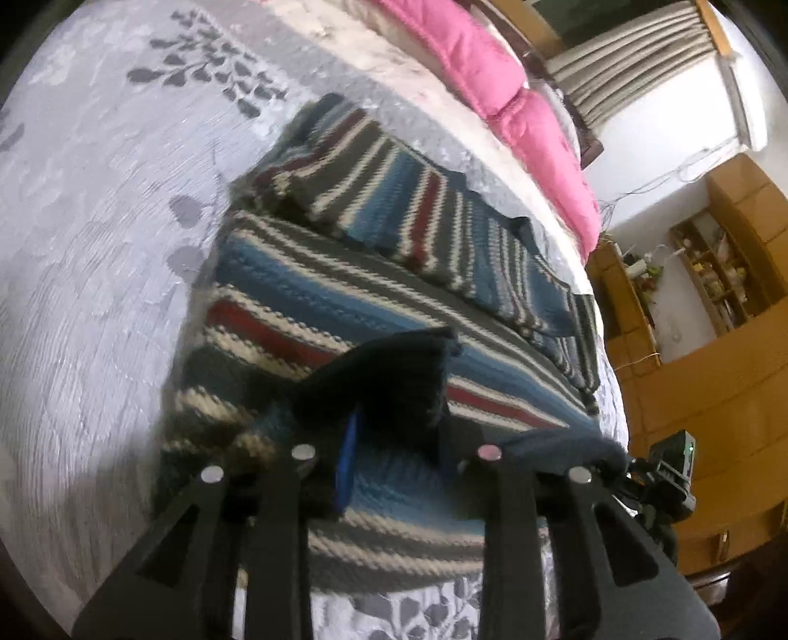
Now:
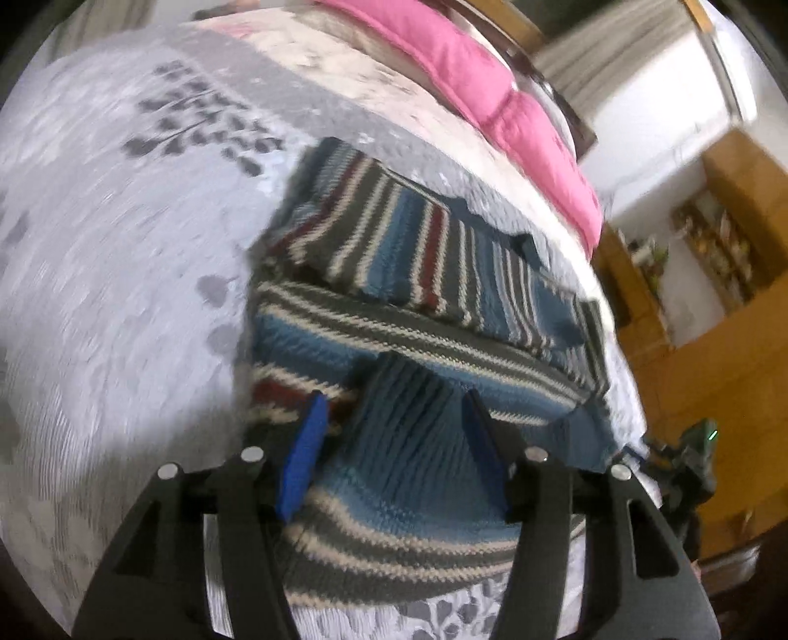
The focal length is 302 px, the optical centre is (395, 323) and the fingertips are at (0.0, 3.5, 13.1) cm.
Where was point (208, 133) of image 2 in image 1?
[211, 72]
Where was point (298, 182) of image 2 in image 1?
[294, 130]
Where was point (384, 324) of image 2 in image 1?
[366, 272]
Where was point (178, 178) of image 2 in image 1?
[173, 106]
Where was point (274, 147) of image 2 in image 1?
[275, 97]
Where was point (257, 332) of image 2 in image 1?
[224, 253]
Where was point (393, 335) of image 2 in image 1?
[374, 284]
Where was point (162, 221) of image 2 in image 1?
[148, 140]
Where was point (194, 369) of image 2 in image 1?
[148, 284]
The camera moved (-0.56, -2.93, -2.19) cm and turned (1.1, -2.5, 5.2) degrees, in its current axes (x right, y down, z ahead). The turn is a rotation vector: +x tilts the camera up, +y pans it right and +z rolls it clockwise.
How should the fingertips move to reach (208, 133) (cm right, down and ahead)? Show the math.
In image 1: (211, 72)
Lens distortion: too large to triangulate
Depth ≈ 18.0 cm
Right of the camera ≈ -15.7 cm
Down from the camera ≈ -16.0 cm
Offset = (right, down, depth) - fingertips = (-15.7, -16.0, 18.0) - (0.0, 3.5, 13.1) = (-15.7, -19.5, 4.9) cm
Would closing now pinch that exact spot? no
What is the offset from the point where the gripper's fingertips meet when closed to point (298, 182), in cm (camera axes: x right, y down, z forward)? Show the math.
In image 1: (294, 130)
Lens distortion: too large to triangulate
Depth ≈ 24.8 cm
Right of the camera ≈ -8.9 cm
Down from the camera ≈ -13.0 cm
Offset = (right, down, depth) - fingertips = (-8.9, -13.0, 24.8) - (0.0, 3.5, 13.1) = (-8.9, -16.5, 11.7) cm
Would closing now pinch that exact spot? no
